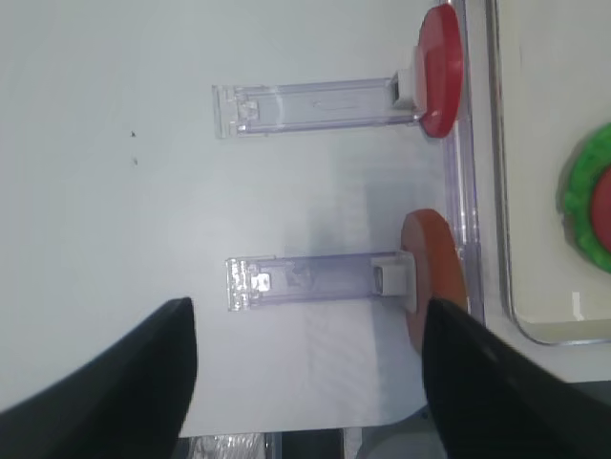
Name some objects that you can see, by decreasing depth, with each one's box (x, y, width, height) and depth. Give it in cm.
1. clear plastic rail: [226, 252, 189, 59], 34.7 cm
2. white tray: [0, 0, 481, 435], 34.7 cm
3. clear plastic rail: [213, 76, 209, 63], 34.7 cm
4. white tray: [493, 0, 118, 344], 34.5 cm
5. green ring: [564, 124, 47, 149], 32.6 cm
6. red disc: [418, 4, 45, 134], 27.5 cm
7. red disc: [401, 209, 67, 143], 26.5 cm

